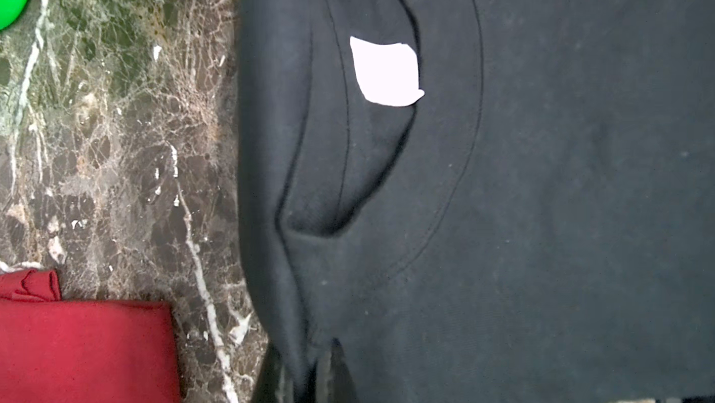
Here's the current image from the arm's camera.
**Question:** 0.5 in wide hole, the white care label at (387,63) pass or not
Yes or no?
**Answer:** No.

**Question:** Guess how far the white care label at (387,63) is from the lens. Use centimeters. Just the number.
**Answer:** 15.5

